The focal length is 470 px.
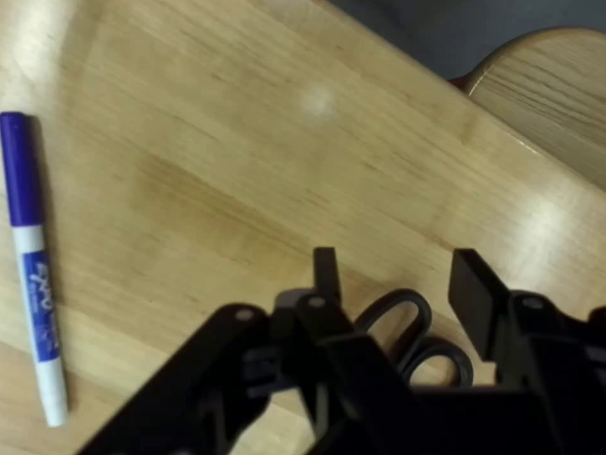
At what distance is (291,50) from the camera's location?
21.1 centimetres

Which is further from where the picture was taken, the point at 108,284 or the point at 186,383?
the point at 108,284

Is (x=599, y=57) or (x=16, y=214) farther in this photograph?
(x=599, y=57)

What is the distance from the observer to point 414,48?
1.184m

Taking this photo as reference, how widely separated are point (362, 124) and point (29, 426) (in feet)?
0.680

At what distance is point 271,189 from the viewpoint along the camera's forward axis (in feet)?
0.714

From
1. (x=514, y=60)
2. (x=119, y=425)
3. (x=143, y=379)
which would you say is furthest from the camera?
(x=514, y=60)

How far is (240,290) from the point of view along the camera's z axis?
0.222 m

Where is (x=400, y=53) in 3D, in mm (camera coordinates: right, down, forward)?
(46, -82, 219)

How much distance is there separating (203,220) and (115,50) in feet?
0.267

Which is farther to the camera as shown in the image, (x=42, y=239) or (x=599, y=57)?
(x=599, y=57)

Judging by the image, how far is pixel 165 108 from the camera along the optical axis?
207 mm

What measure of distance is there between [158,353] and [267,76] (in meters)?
0.138

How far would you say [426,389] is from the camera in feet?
0.314

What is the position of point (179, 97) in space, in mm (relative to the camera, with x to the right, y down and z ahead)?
(-54, -57, 207)

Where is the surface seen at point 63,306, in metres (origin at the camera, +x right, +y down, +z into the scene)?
(-0.107, 0.035, 0.212)

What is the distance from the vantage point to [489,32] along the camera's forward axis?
120.7 cm

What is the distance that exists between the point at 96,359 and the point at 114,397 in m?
0.020

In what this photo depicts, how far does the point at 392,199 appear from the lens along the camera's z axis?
0.226 metres

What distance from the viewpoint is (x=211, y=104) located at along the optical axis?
20.9cm

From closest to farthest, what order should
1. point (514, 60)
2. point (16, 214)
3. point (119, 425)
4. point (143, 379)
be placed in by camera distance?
point (119, 425), point (16, 214), point (143, 379), point (514, 60)

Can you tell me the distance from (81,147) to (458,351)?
0.657ft
